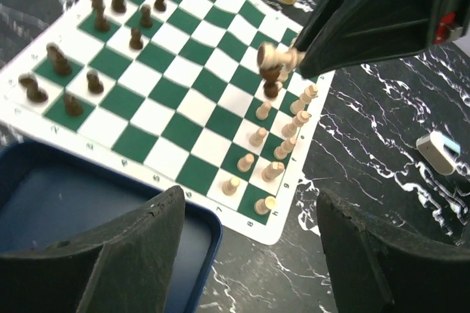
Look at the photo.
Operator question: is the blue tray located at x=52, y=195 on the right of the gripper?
No
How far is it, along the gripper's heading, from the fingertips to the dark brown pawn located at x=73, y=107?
0.138 metres
